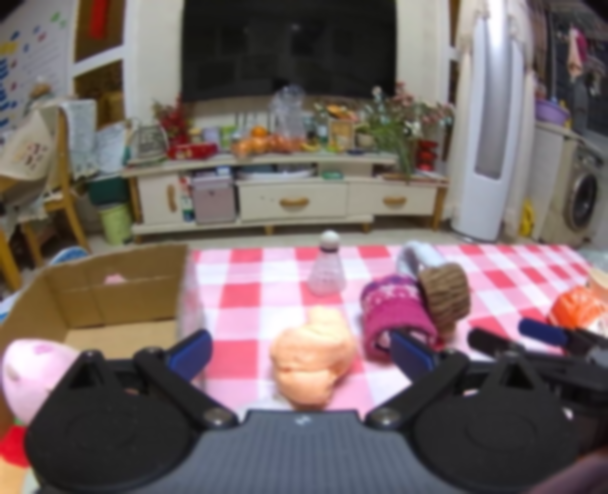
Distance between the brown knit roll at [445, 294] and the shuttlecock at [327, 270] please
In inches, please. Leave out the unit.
6.3
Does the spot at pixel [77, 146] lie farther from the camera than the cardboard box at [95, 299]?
Yes.
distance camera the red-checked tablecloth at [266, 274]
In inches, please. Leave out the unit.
16.6
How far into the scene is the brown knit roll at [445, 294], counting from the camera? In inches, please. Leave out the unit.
10.4
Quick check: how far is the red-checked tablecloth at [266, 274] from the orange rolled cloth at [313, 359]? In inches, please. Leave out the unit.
8.8
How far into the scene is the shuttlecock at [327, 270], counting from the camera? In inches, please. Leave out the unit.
14.7
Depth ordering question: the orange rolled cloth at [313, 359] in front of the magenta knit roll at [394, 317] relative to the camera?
Yes.
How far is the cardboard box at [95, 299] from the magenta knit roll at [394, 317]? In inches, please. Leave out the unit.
13.6
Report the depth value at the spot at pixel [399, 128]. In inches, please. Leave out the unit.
54.3
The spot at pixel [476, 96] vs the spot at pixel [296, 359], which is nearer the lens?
spot at pixel [296, 359]
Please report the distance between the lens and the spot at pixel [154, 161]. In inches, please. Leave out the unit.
48.5
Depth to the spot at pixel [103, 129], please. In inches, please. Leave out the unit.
49.1
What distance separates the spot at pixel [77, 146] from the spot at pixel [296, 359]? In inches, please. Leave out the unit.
61.0
